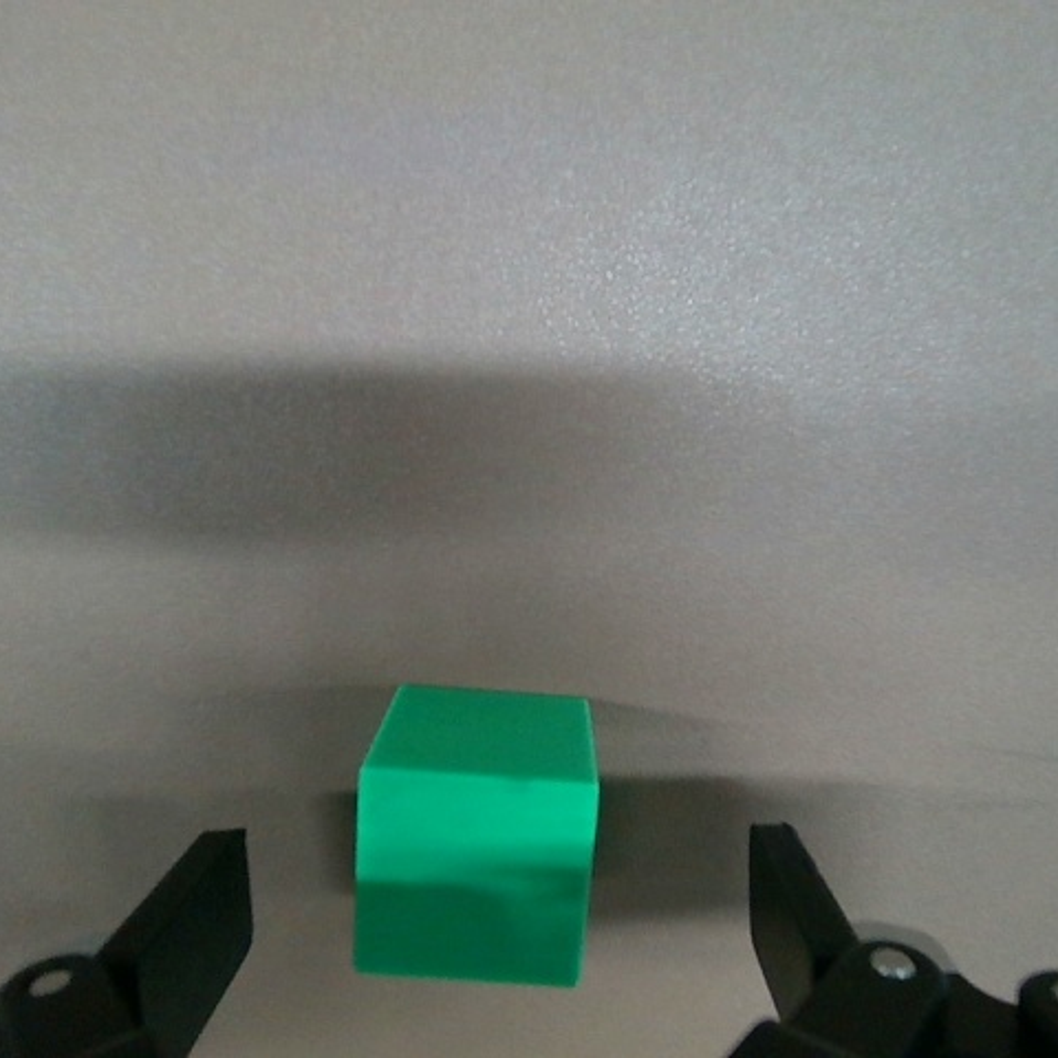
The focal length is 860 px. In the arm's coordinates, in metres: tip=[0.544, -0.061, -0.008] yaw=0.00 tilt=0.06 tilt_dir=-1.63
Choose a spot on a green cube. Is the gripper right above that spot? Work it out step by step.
Green cube: pixel (472, 867)
Where the gripper would land: (500, 842)
Offset right in the picture ~ -0.001 m
Offset up in the picture ~ 0.018 m (measured parallel to the ground, though from here the point appears below the landing spot)
Picture right, in the arm's axes = (cos(yaw), sin(yaw)) = (cos(0.00), sin(0.00)) = (1.000, 0.000)
Picture up, in the arm's axes = (-sin(yaw), cos(yaw)) = (0.000, 1.000)
Move = offset right * picture right + offset up * picture up = -0.001 * (1.000, 0.000) + 0.018 * (0.000, 1.000) = (-0.001, 0.018) m
Goal = tip + move = (0.544, -0.061) + (-0.001, 0.018) = (0.543, -0.043) m
Distance to move = sqrt((-0.001)**2 + 0.018**2) = 0.018 m
Lined up (within 0.02 m)? 0.018 < 0.02, so yes
